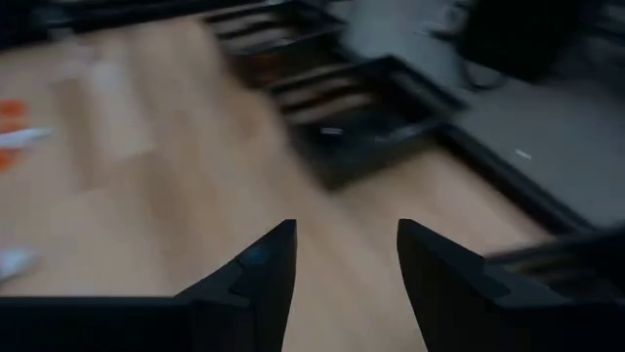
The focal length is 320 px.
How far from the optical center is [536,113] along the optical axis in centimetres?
176.7

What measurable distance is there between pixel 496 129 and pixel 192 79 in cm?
167.2

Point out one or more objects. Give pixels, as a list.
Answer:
- blurred bin (366, 137)

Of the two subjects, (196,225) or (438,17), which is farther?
(438,17)

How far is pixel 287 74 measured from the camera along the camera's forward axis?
39.2 cm

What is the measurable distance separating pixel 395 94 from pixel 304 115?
0.103m

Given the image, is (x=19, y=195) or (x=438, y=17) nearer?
(x=19, y=195)

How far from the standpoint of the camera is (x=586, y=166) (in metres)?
1.486

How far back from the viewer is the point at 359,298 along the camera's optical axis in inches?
8.43

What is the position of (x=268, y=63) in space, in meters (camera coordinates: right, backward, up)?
(-0.054, -0.360, 0.130)

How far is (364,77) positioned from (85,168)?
0.283m

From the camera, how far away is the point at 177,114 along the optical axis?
1.120 ft

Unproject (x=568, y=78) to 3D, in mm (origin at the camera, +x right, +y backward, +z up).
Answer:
(1652, -2050, 646)

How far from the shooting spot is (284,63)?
375 millimetres

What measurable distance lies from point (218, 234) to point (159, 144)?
0.127 m

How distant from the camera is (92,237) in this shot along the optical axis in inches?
9.34

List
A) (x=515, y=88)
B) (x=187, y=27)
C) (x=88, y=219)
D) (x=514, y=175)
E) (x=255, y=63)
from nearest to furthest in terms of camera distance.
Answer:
(x=88, y=219) → (x=514, y=175) → (x=255, y=63) → (x=187, y=27) → (x=515, y=88)

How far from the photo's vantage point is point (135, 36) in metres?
0.462
